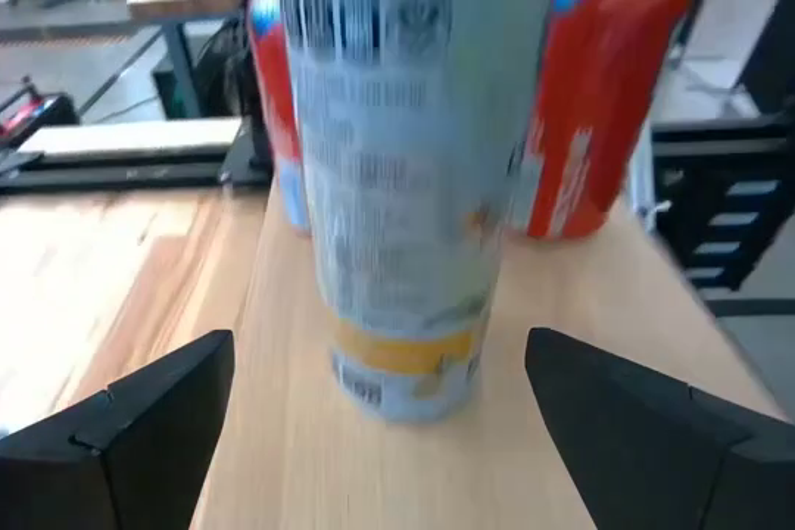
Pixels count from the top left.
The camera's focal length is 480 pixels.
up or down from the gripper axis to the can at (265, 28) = up
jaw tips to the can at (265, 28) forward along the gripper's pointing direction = 4.1 inches
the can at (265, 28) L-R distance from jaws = left by 1.6 inches
